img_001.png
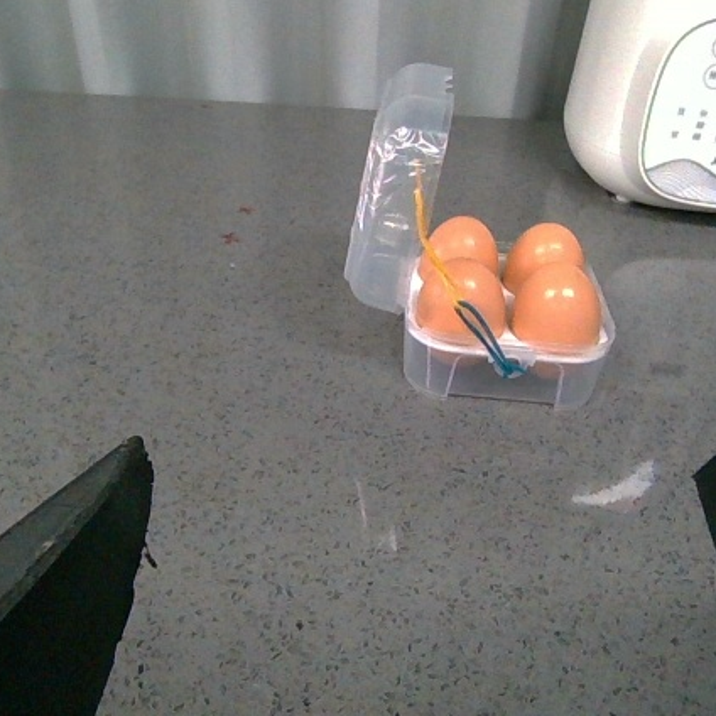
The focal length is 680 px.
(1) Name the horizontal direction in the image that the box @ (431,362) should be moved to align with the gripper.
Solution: left
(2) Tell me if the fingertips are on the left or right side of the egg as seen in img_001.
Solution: left
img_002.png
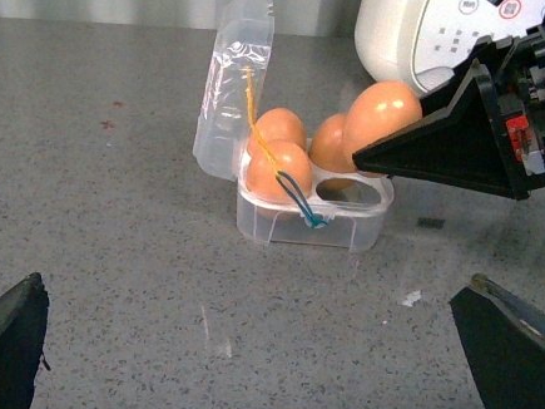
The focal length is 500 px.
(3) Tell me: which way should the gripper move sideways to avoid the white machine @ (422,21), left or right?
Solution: left
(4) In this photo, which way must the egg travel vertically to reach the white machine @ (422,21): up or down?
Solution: up
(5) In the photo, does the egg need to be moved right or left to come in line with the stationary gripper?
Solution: left
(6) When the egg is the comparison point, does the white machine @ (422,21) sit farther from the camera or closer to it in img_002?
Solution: farther
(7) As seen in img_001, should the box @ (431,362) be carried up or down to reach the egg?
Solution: up
